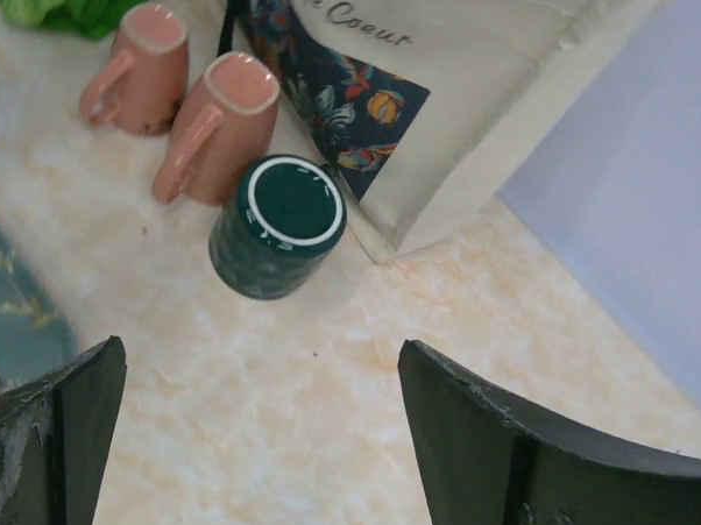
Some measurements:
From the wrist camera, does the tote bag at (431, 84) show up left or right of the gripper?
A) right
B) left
A)
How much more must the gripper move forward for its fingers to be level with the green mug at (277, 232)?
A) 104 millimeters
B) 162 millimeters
B)
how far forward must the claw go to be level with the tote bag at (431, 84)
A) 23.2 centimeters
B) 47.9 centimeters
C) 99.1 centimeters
A)
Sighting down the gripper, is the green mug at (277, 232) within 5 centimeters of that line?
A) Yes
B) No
B)
